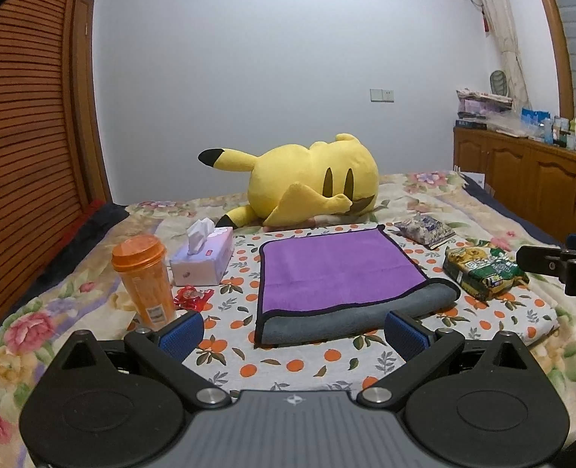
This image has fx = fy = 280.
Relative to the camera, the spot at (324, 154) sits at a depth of 79.2 cm.
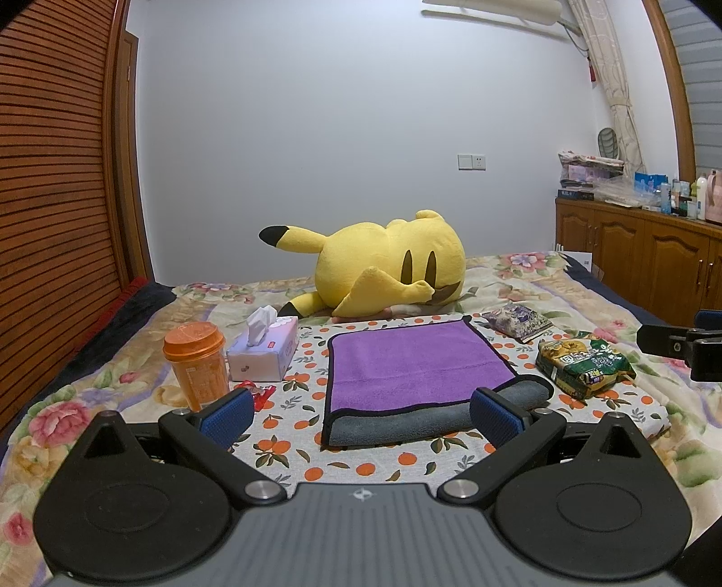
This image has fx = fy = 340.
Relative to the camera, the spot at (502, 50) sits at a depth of 149.0 cm.
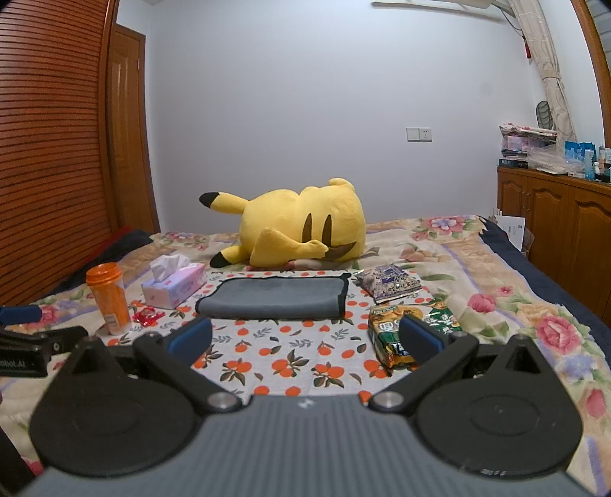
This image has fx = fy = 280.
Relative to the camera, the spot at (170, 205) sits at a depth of 204.5 cm.
